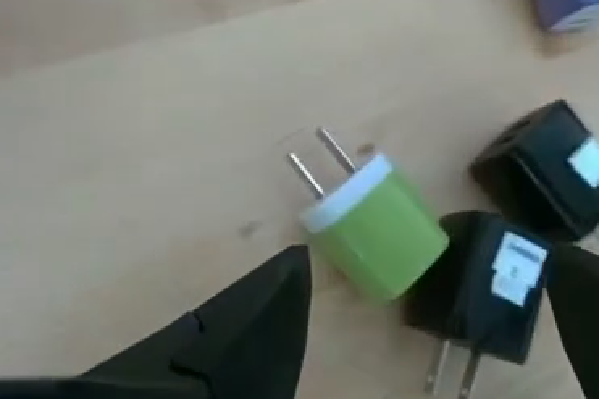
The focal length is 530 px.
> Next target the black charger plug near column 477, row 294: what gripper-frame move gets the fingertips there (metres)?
Right 0.018 m, down 0.029 m, forward 0.032 m
